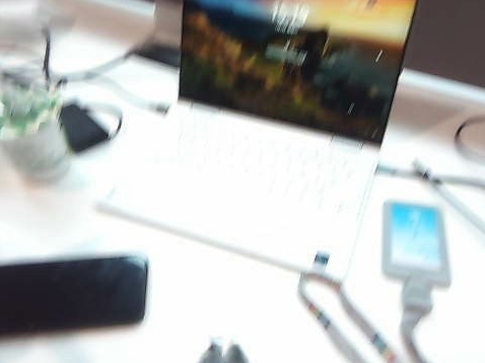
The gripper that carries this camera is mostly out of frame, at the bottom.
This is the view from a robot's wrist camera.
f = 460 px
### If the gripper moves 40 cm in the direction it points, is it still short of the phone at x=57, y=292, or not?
Nope.

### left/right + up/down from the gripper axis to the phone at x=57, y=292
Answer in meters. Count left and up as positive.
(0.198, -0.255)

